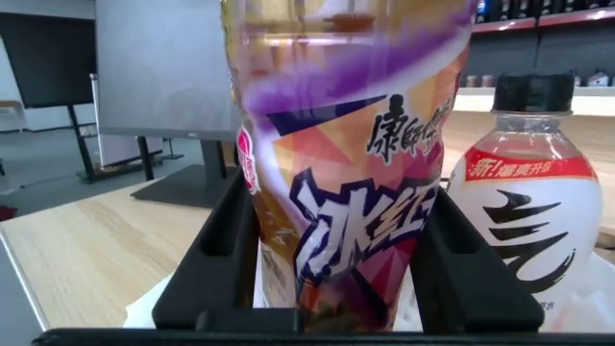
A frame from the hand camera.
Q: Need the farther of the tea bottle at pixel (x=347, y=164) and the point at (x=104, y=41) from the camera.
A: The point at (x=104, y=41)
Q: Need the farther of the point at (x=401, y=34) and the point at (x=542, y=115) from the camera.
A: The point at (x=542, y=115)
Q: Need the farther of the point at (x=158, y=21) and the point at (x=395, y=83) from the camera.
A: The point at (x=158, y=21)
